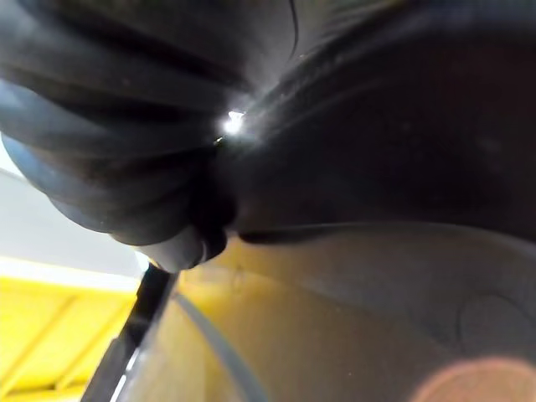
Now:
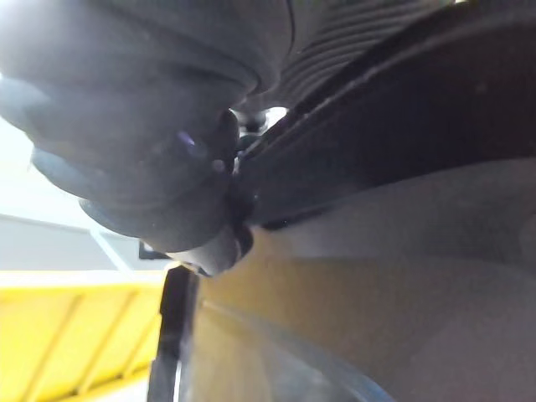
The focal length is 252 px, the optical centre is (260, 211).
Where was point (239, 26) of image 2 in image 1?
moved
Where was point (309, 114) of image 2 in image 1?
moved
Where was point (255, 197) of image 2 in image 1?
moved
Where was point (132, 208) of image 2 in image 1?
moved
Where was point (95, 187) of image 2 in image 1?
moved
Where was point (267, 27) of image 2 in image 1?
moved
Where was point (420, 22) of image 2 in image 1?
moved
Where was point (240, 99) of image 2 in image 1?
moved
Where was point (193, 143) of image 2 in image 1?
moved
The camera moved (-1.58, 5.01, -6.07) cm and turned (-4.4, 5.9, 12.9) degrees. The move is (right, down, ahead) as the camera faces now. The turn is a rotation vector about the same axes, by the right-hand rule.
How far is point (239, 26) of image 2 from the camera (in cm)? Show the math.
In image 1: it moved, so can't triangulate
Estimated depth ≈ 4.9 cm
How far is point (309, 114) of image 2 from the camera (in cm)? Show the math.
In image 1: it moved, so can't triangulate
Estimated depth ≈ 7.2 cm
